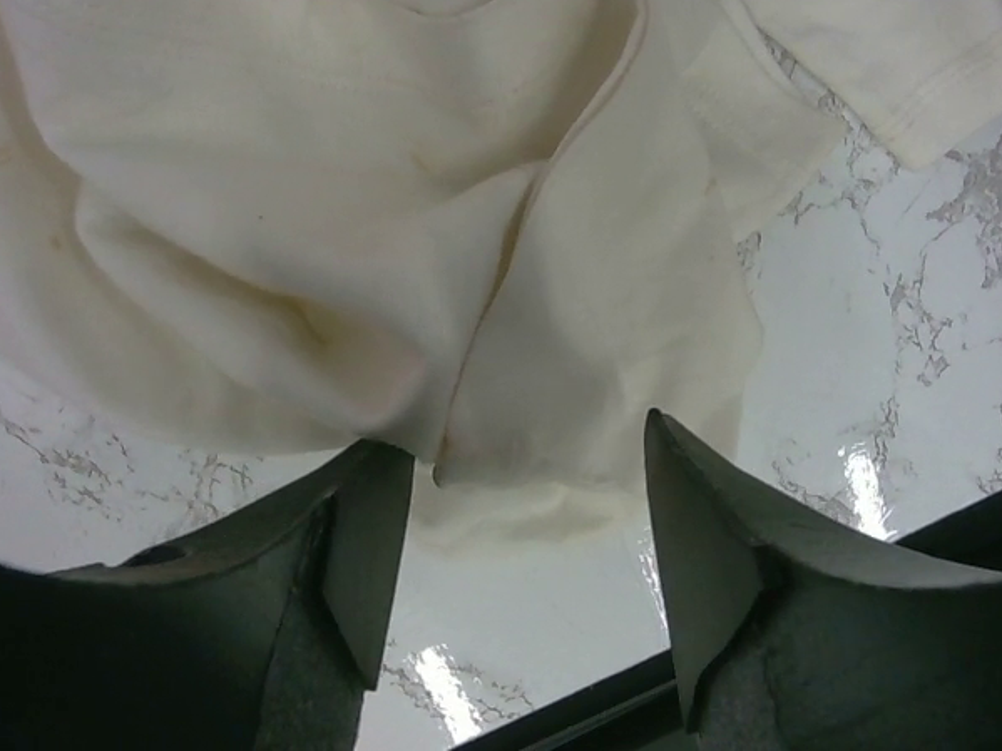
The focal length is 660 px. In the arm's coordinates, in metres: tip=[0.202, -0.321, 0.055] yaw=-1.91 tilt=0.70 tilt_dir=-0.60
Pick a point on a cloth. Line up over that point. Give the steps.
Cloth: at (425, 199)
Where the gripper would land: (521, 428)
Error right in the picture ~ -0.020 m
Error up in the picture ~ 0.052 m
Picture right, in the arm's axes = (cos(yaw), sin(yaw)) = (cos(-1.91), sin(-1.91)) = (-0.333, -0.943)
Picture up, in the arm's axes = (-sin(yaw), cos(yaw)) = (0.943, -0.333)
Move = error right * picture right + error up * picture up = -0.020 * (-0.333, -0.943) + 0.052 * (0.943, -0.333) = (0.056, 0.002) m
Target = tip + move = (0.202, -0.321) + (0.056, 0.002) = (0.258, -0.319) m
Length of the move = sqrt(0.056**2 + 0.002**2) = 0.056 m
Lined up before the move (within 0.02 m)? 0.056 >= 0.02, so no
